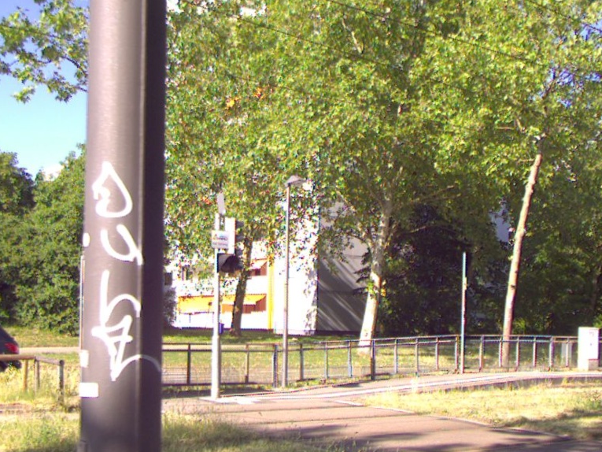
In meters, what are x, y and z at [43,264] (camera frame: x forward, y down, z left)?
(37.11, 1.79, 12.67)

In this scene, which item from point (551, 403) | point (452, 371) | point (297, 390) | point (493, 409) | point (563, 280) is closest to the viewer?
point (493, 409)

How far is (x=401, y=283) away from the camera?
54187 millimetres

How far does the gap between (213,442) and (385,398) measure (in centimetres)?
621

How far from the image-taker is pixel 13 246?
1475 inches

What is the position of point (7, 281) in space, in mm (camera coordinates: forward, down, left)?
(37434, 2586, 14681)

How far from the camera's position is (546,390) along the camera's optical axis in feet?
53.4

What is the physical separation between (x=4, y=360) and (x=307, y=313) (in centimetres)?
4401

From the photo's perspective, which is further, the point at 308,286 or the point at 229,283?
the point at 308,286

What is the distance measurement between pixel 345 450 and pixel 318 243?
46.2 metres

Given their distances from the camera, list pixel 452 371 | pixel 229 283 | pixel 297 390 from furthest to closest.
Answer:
pixel 229 283 → pixel 452 371 → pixel 297 390

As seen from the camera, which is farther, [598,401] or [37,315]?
[37,315]

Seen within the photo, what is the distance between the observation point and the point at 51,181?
40.6 meters

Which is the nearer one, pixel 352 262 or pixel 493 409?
pixel 493 409

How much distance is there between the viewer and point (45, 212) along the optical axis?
1572 inches

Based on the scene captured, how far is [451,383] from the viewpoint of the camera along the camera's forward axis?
1708cm

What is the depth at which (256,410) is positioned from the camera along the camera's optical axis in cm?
1196

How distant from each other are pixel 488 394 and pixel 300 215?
36785 millimetres

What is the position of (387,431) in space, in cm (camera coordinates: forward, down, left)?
(1025, 261, -115)

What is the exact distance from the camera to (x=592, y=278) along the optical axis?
210 feet

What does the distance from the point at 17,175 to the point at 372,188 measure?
2202 centimetres

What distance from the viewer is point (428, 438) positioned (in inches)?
384

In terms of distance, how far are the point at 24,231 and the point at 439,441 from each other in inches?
1292
